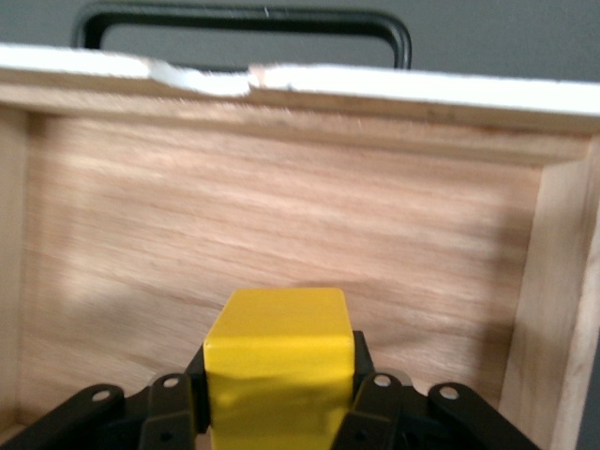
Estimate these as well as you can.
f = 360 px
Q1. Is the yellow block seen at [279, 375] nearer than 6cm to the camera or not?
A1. no

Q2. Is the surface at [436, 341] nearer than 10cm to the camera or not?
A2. no

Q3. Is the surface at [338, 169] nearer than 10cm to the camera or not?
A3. no

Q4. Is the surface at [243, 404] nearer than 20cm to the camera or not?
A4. yes

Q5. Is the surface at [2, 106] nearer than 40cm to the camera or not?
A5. yes

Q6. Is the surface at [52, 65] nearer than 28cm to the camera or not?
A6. yes

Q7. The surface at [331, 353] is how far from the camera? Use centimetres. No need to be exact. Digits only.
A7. 12

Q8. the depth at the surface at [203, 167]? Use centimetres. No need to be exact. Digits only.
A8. 21

